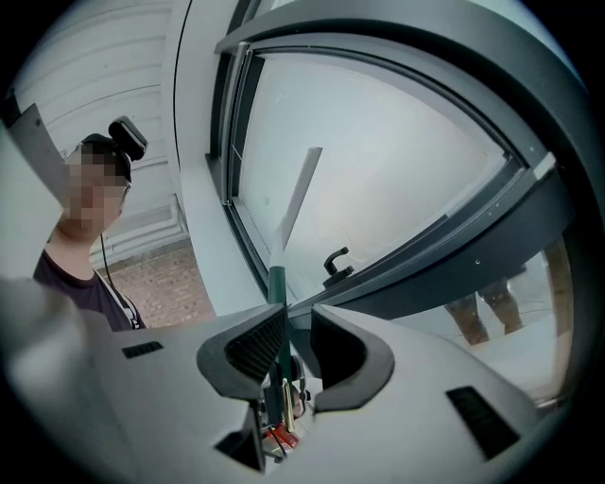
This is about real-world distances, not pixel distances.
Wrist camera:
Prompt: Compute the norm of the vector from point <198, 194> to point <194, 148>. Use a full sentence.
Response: Point <194, 148> lies at a distance from point <198, 194> of about 58.1 cm.

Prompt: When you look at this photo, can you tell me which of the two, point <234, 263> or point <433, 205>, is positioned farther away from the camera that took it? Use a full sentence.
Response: Of point <234, 263> and point <433, 205>, the more remote from the camera is point <234, 263>.

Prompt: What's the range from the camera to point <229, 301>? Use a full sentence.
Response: Relative to the camera, point <229, 301> sits at a depth of 60.3 cm.

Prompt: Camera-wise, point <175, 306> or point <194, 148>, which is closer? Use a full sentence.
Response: Out of point <175, 306> and point <194, 148>, closest to the camera is point <194, 148>.

